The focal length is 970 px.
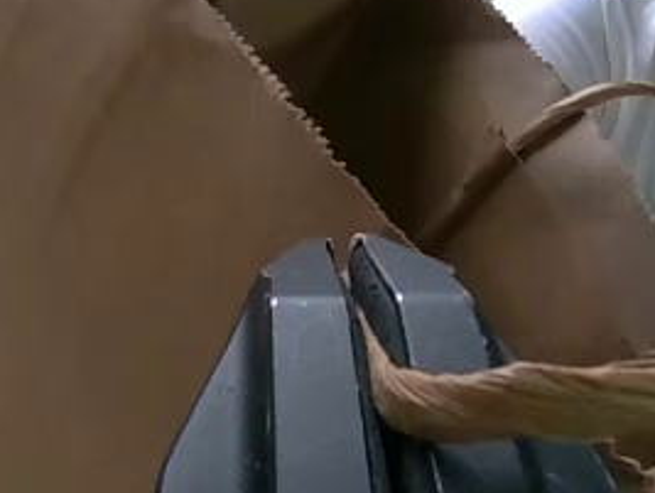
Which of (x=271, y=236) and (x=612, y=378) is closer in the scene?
(x=612, y=378)

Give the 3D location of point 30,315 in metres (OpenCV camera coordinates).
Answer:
(-0.053, 0.012, 0.169)

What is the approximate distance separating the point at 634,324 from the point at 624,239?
1.8 cm

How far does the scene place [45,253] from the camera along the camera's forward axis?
0.547 feet

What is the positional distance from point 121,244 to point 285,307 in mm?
80

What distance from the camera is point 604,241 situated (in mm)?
200

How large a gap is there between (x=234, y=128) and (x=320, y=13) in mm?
101

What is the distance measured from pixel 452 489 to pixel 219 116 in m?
0.086

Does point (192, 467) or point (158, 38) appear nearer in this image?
point (192, 467)

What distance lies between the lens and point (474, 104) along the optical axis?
0.227 m

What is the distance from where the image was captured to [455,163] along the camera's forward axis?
22.7 cm

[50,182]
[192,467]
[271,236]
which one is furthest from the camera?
[50,182]

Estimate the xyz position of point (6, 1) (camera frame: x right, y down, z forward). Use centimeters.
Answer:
(-6.6, -5.0, 19.2)

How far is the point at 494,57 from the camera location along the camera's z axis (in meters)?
0.225

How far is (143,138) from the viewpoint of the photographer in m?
0.149

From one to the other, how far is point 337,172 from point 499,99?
113mm

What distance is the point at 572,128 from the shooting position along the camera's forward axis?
0.692 feet

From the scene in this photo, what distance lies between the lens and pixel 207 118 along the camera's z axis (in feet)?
0.457

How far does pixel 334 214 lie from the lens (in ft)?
0.391

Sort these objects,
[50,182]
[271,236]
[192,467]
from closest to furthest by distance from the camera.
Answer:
1. [192,467]
2. [271,236]
3. [50,182]

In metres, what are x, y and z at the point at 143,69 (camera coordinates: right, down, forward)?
(-0.029, -0.028, 0.152)

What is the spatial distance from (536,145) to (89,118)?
4.05 inches
